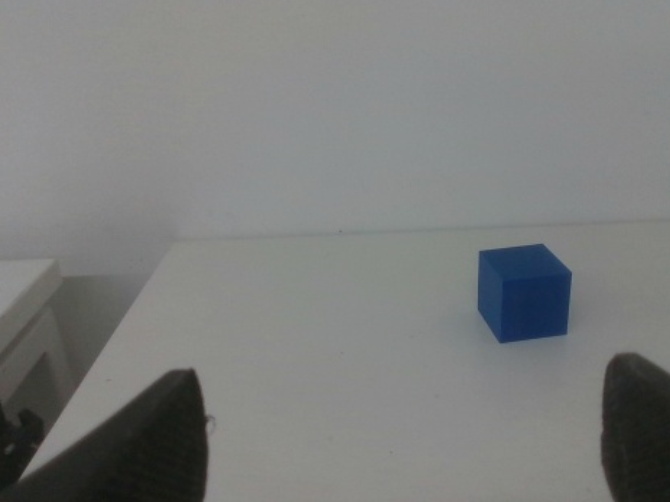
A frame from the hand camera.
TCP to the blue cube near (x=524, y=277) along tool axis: 306 millimeters
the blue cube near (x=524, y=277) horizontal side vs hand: right
